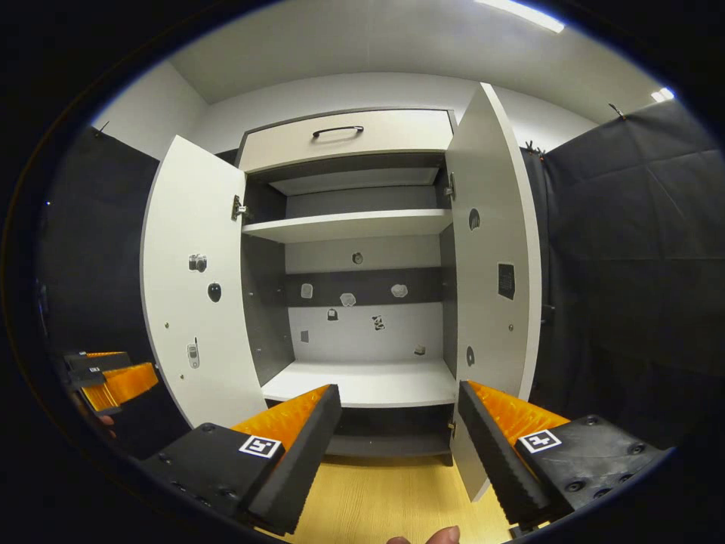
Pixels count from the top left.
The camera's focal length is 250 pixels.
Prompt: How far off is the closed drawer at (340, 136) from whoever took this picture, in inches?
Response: 17.8 inches

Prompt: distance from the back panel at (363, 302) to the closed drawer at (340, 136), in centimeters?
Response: 53.3 centimeters

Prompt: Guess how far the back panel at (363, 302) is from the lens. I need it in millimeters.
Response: 745 millimeters

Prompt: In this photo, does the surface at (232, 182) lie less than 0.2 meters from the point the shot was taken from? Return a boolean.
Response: false

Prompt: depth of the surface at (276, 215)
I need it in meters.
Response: 0.679 meters

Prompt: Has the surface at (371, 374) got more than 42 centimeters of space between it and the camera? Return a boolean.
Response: true

